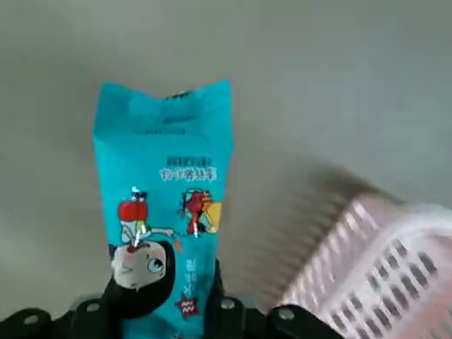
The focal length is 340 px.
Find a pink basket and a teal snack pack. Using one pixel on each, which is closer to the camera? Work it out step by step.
Pink basket: at (384, 280), depth ≈ 42.5 cm
Teal snack pack: at (164, 149), depth ≈ 10.9 cm
Comparison: 10.9 < 42.5
Answer: teal snack pack
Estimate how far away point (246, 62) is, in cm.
42.1
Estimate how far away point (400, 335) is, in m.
0.431
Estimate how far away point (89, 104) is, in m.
0.466
